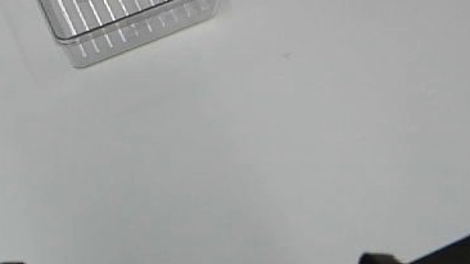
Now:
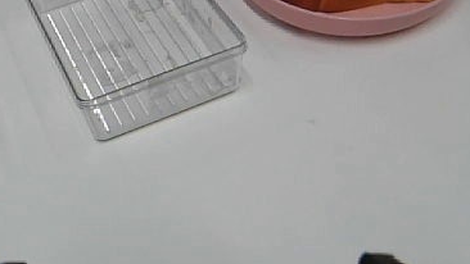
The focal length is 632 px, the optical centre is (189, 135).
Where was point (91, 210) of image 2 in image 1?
[72, 145]
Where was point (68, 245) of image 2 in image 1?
[51, 180]
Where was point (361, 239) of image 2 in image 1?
[323, 184]
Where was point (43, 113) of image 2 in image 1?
[17, 32]
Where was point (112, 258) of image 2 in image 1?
[93, 195]
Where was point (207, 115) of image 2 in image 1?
[185, 44]
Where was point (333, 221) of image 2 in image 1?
[299, 165]
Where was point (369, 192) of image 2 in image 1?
[334, 137]
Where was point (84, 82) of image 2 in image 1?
out of view
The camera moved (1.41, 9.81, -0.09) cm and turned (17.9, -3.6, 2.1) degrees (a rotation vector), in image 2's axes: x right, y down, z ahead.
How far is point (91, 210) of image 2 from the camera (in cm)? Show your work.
In image 1: (72, 145)
Lens distortion: small
Without the rotation = (72, 145) rotated by (-17.9, 3.6, -2.1) degrees = (112, 353)
Shift in y = 353 - 210 = 143 px
Pixels from centre = 353 - 135 = 218 px
Depth = (focal length * move down - pixels from centre * move ahead) / shift = (632 * 9.81 - 218 * (-0.09)) / 143 = (6199.92 - (-19.62)) / 143 = 6219.54 / 143 = 43.5 cm
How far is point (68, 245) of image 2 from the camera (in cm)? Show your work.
In image 1: (51, 180)
Lens distortion: small
Without the rotation = (51, 180) rotated by (-17.9, 3.6, -2.1) degrees = (89, 393)
Shift in y = 393 - 245 = 148 px
Pixels from centre = 393 - 135 = 258 px
Depth = (focal length * move down - pixels from centre * move ahead) / shift = (632 * 9.81 - 258 * (-0.09)) / 148 = (6199.92 - (-23.22)) / 148 = 6223.14 / 148 = 42.0 cm
